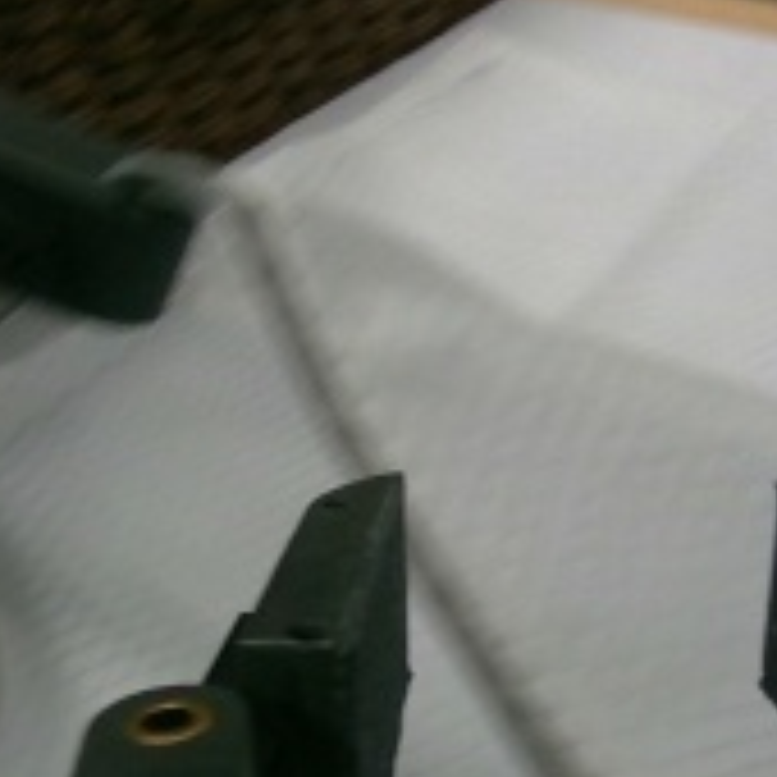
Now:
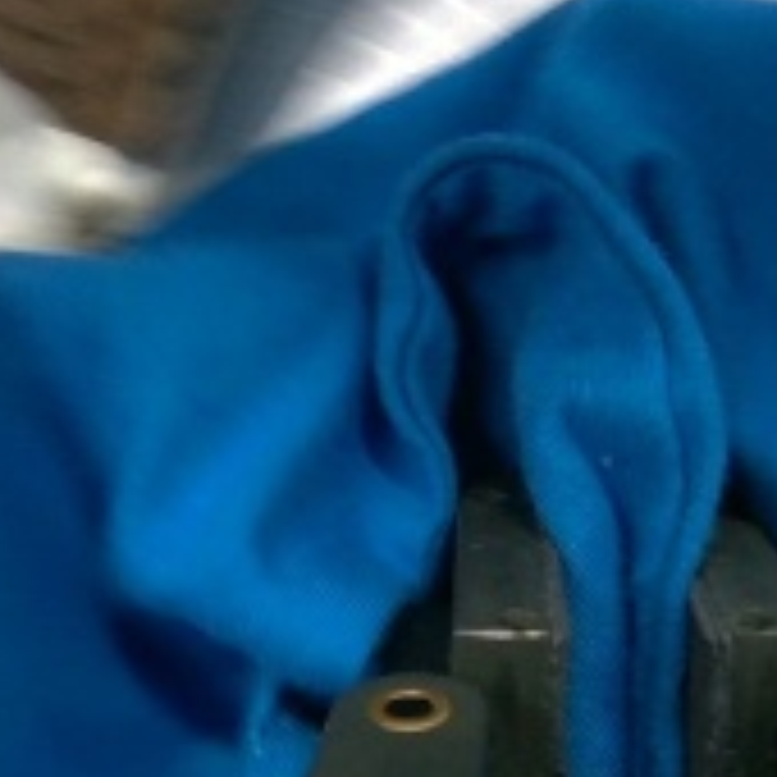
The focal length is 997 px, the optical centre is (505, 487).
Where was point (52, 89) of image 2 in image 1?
out of view
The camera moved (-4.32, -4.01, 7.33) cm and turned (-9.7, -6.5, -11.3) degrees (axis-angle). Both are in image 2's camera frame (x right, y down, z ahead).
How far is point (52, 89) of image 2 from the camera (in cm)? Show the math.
Same point in image 1: out of view, so can't triangulate
Depth by eye ≈ 21.7 cm
